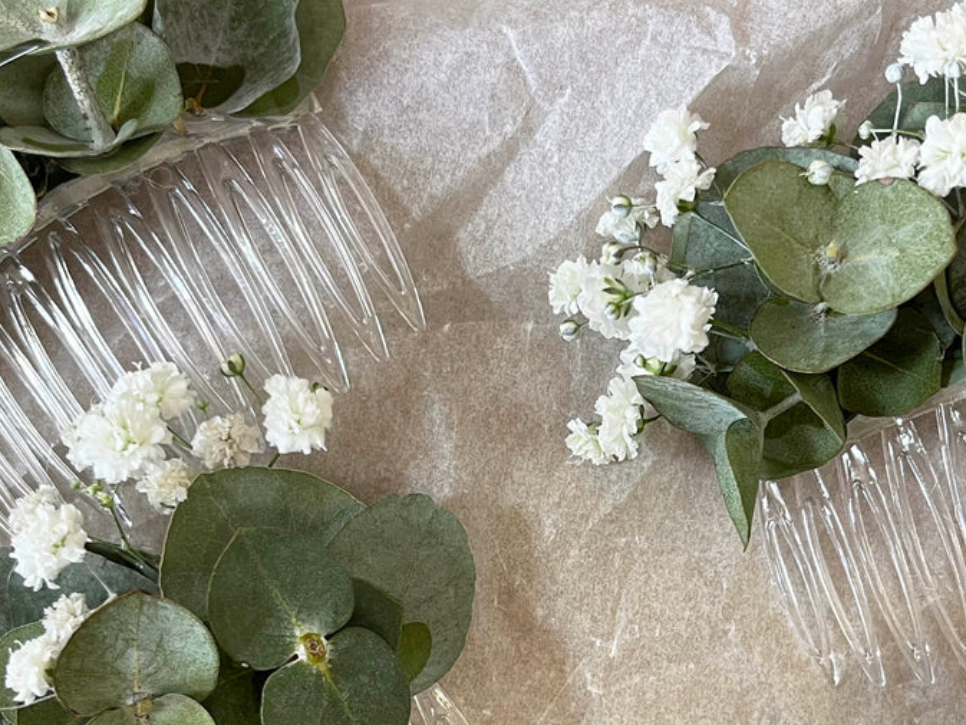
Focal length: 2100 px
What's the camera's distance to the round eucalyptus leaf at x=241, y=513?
Approx. 28.2 centimeters
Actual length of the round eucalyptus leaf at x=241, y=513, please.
Approx. 2.6 centimeters
